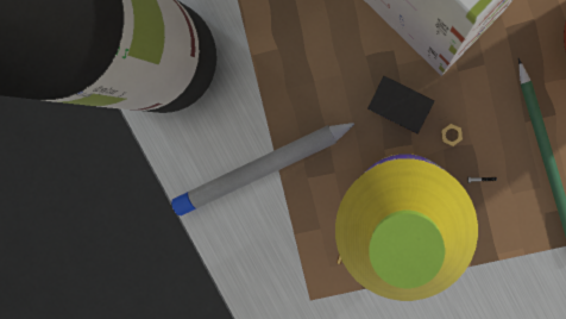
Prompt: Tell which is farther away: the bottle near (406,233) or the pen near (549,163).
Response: the pen

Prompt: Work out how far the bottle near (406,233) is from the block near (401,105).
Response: 18.2 cm

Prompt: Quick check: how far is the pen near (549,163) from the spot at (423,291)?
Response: 16.9 cm

